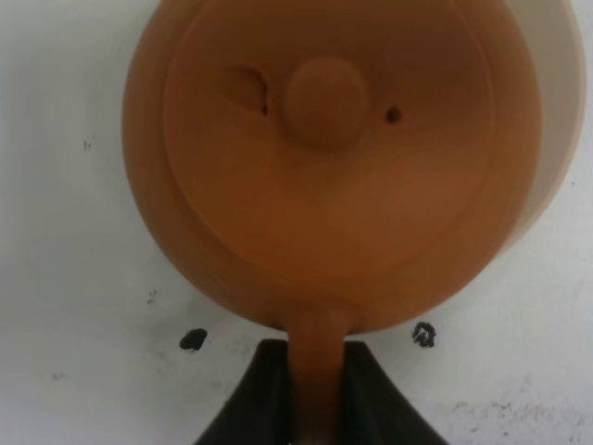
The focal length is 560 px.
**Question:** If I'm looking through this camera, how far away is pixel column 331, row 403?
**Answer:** 4.1 in

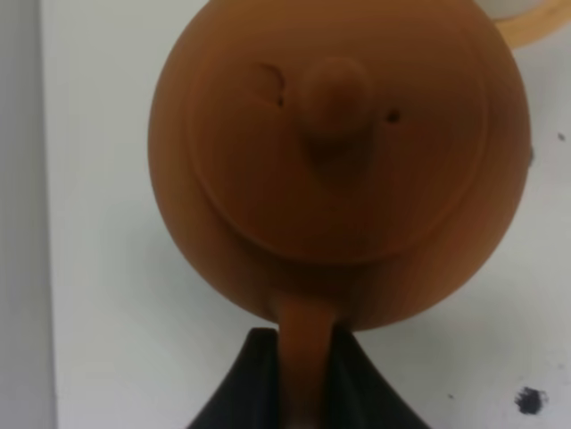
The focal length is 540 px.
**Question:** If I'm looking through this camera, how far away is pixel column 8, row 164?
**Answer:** 14.5 in

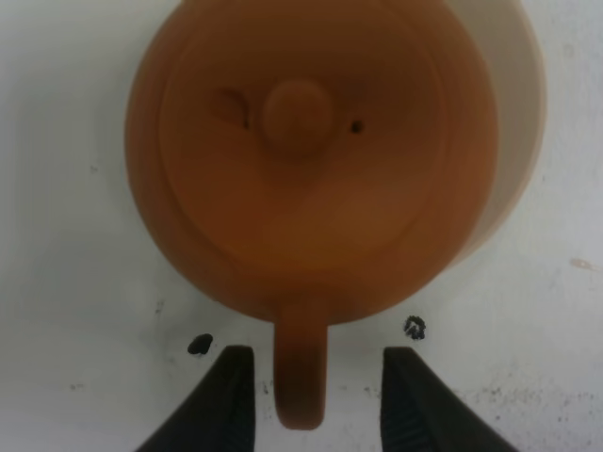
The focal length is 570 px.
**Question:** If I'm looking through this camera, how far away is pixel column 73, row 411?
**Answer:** 7.9 in

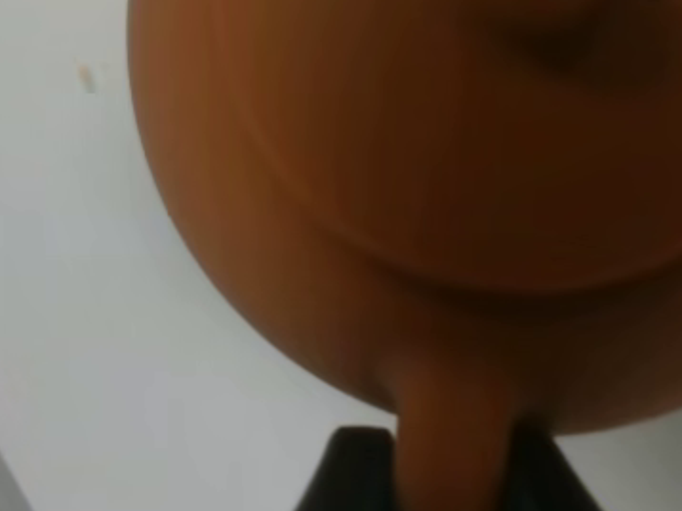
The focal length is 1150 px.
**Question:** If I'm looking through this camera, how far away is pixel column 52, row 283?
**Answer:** 14.3 in

